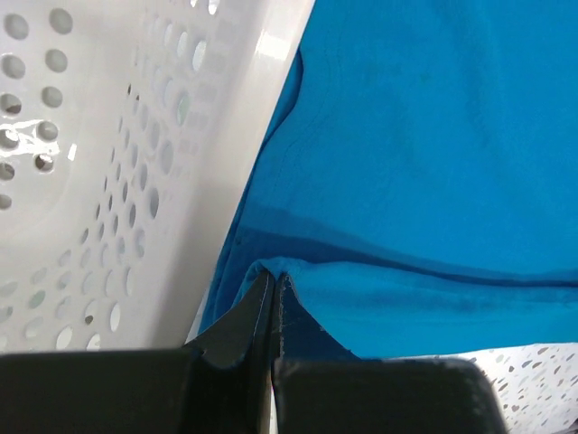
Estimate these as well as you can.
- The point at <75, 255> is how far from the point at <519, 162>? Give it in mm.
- ~269 millimeters
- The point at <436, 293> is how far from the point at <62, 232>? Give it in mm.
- ~255 millimeters
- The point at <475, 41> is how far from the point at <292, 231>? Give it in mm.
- ~137 millimeters
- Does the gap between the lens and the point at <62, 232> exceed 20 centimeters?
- nope
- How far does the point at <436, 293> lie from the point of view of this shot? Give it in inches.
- Depth: 11.0 inches.
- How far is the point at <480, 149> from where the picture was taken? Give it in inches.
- The depth is 8.6 inches.
